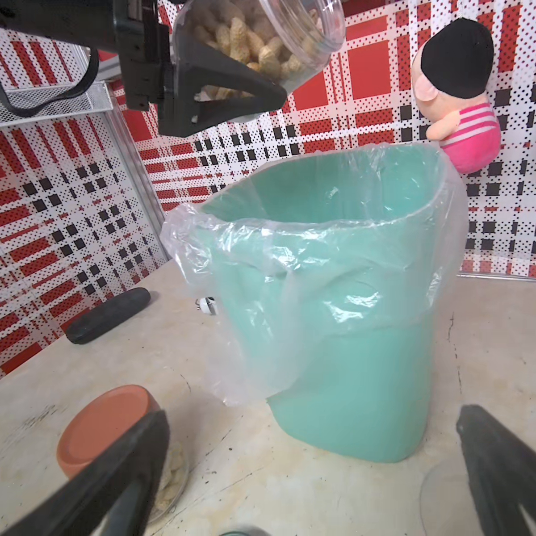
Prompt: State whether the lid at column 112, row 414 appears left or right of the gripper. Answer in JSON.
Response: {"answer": "left"}

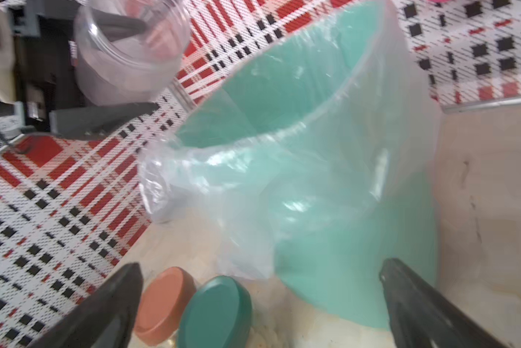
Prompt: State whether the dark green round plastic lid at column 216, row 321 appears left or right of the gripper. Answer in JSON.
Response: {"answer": "left"}

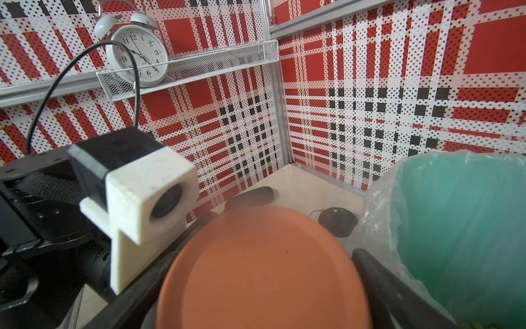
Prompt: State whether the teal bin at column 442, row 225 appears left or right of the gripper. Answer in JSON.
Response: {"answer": "right"}

